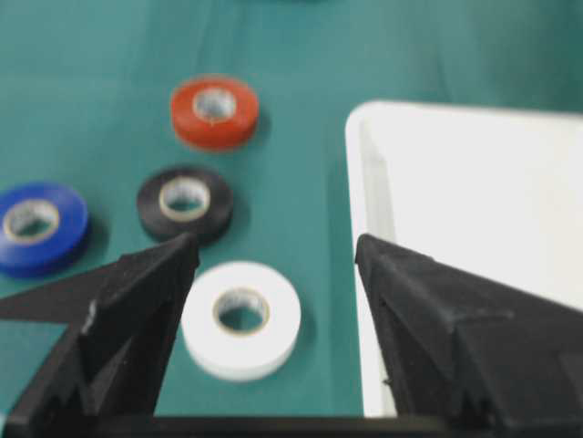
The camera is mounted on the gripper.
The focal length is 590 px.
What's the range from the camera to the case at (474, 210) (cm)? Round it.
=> 47
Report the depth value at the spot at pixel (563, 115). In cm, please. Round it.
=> 56
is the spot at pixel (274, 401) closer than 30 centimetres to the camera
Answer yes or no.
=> no
